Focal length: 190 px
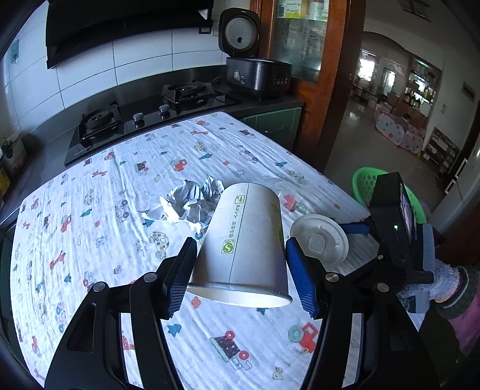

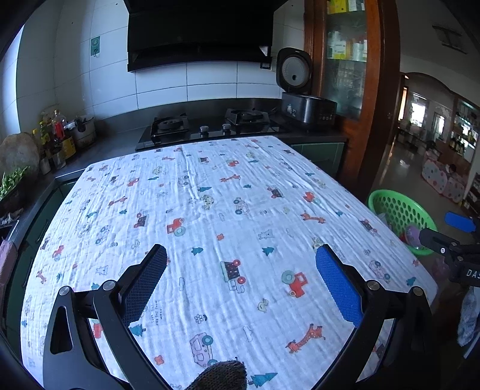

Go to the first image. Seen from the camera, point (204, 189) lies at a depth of 278mm.
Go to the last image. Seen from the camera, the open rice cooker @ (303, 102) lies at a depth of 836mm.
